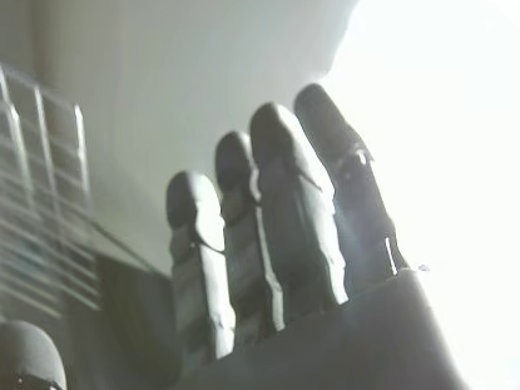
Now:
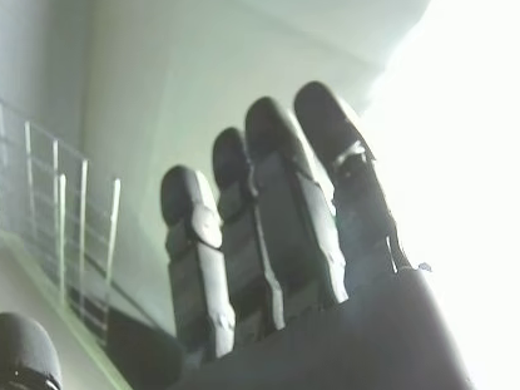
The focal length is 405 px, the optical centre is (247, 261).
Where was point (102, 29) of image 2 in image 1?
out of view
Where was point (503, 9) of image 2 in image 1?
out of view
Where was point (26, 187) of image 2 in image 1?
out of view
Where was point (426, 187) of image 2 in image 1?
[423, 93]
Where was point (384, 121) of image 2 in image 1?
[374, 19]
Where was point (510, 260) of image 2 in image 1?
[512, 167]
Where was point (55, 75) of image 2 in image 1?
out of view
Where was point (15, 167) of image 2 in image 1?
out of view
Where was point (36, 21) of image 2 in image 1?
out of view
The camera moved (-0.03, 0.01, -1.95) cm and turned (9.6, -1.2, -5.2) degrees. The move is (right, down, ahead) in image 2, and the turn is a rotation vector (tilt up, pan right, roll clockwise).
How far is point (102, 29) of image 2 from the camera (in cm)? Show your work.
Match in image 1: out of view, so can't triangulate
Estimated depth ≈ 38.3 cm
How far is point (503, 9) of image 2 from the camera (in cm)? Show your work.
Match in image 1: out of view, so can't triangulate
Estimated depth ≈ 30.4 cm
